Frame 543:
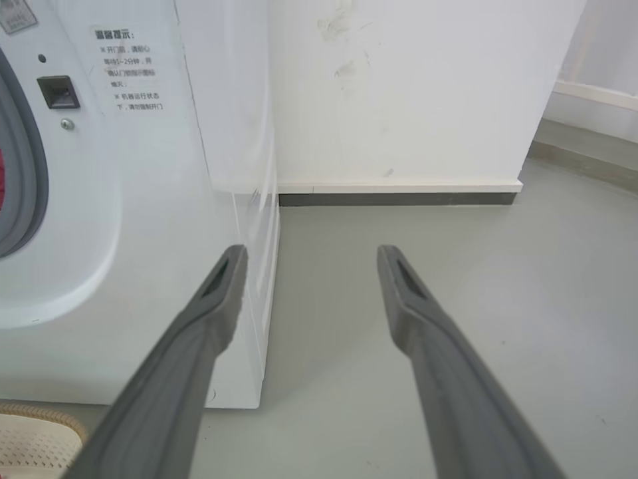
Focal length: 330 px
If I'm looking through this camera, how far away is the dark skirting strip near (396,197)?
~97.1 cm
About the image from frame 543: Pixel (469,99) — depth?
~79.8 cm
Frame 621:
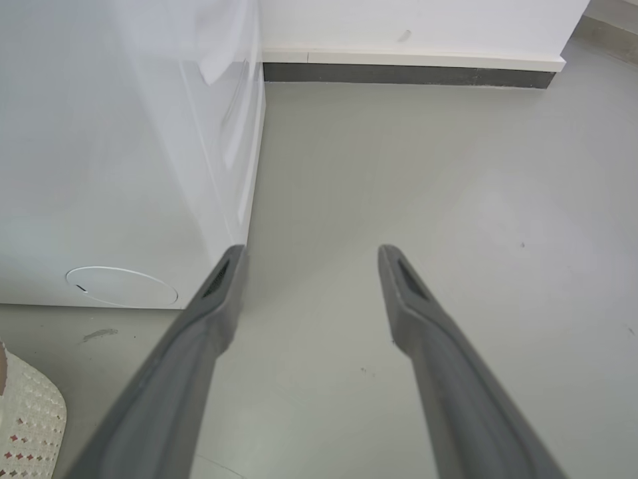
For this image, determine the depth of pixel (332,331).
~43.3 cm
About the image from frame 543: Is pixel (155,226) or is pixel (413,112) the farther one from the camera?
pixel (413,112)
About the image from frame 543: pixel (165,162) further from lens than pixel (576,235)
nope
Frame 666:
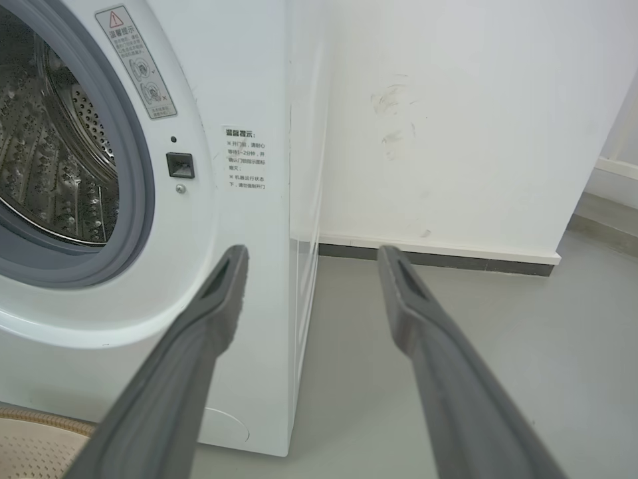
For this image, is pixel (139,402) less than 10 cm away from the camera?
yep
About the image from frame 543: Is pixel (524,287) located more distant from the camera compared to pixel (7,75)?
yep
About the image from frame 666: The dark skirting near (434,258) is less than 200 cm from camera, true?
yep
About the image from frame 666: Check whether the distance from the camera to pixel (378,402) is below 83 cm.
yep
